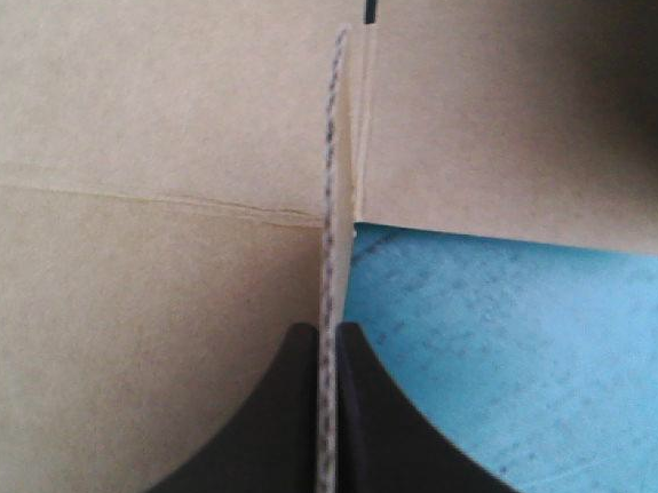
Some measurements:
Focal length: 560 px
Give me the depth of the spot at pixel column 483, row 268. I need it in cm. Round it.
It's about 19 cm away.
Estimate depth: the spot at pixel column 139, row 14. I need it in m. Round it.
Its depth is about 0.19 m.
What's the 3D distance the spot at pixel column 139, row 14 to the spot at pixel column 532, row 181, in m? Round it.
Around 0.15 m, point to point.
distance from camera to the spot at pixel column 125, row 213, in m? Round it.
0.19 m.
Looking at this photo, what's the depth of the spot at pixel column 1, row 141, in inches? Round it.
The spot at pixel column 1, row 141 sits about 8 in away.
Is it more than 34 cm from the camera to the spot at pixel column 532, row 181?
No.
